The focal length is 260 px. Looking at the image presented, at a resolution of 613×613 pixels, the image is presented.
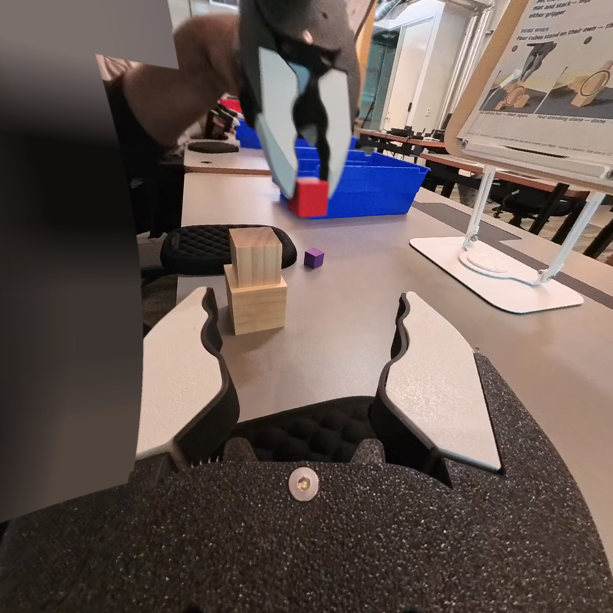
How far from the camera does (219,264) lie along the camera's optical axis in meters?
0.328

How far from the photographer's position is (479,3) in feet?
13.037

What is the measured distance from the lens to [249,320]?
0.246 m

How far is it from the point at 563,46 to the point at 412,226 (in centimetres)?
29.9

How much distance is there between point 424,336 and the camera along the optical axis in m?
0.093

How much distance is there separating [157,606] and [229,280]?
0.212m

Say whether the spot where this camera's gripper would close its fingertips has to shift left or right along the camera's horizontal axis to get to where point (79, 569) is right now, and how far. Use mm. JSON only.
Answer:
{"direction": "left", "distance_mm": 35}

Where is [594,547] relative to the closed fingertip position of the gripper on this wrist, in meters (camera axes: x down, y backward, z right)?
(0.052, 0.098, 0.050)

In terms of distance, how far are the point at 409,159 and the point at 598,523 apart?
439.6 centimetres

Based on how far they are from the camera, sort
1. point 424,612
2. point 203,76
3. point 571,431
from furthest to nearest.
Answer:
1. point 203,76
2. point 571,431
3. point 424,612

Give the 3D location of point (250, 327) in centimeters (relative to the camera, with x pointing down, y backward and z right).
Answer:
(2.0, -25.1, -5.5)

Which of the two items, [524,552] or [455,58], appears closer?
[524,552]

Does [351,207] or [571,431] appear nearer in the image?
[571,431]

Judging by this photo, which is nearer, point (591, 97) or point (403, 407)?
point (403, 407)

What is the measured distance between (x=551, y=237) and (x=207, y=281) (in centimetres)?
354.5

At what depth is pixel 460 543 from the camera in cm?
4.2

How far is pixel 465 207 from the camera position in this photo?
0.739m

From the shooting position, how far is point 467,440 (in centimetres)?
6.1

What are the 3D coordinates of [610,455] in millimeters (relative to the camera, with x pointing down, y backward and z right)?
(111, -191, 226)

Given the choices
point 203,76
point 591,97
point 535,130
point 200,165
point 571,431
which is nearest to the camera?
point 571,431

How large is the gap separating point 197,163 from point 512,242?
847 mm

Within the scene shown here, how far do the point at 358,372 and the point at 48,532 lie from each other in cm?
20.6

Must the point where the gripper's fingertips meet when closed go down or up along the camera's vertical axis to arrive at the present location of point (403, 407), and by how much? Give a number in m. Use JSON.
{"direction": "down", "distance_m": 0.036}

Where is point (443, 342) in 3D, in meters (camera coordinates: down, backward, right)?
(0.013, -0.090, 0.048)

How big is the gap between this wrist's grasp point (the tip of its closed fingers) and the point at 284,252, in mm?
232

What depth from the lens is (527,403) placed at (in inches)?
8.70

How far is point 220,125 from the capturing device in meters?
1.004
